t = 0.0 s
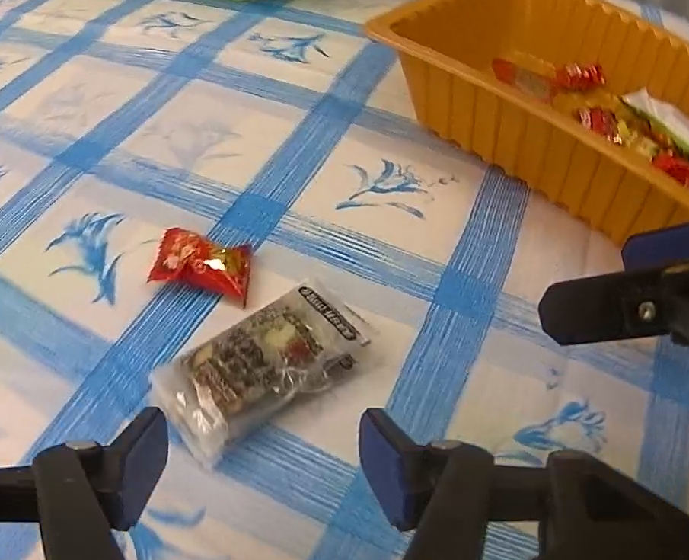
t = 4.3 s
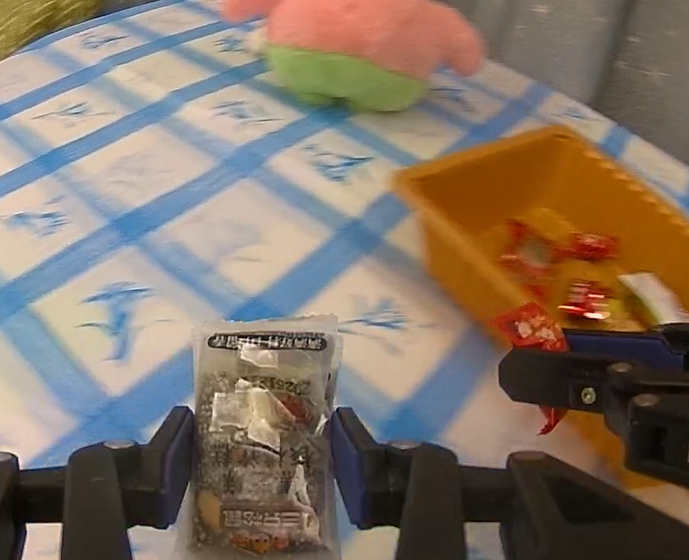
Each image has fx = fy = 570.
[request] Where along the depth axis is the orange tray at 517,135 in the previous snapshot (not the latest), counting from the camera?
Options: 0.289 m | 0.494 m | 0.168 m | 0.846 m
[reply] 0.289 m
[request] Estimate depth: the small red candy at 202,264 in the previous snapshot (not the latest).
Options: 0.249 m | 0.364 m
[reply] 0.249 m
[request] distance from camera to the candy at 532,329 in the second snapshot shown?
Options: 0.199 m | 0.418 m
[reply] 0.199 m
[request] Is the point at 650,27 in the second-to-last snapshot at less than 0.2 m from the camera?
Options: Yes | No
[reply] No
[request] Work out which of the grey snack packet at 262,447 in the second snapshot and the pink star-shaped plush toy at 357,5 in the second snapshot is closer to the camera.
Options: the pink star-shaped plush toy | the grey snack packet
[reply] the grey snack packet
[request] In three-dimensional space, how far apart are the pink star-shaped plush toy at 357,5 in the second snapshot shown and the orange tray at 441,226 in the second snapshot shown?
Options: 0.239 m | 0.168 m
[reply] 0.239 m
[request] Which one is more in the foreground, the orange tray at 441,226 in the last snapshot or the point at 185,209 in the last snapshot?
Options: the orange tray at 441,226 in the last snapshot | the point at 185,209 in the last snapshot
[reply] the orange tray at 441,226 in the last snapshot
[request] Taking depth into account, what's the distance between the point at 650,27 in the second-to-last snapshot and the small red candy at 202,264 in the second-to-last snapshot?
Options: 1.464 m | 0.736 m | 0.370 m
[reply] 0.370 m
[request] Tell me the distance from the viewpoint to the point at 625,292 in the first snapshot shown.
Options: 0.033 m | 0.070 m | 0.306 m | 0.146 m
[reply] 0.146 m
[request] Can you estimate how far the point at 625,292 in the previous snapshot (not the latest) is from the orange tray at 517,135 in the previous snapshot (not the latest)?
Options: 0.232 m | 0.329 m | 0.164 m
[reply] 0.164 m
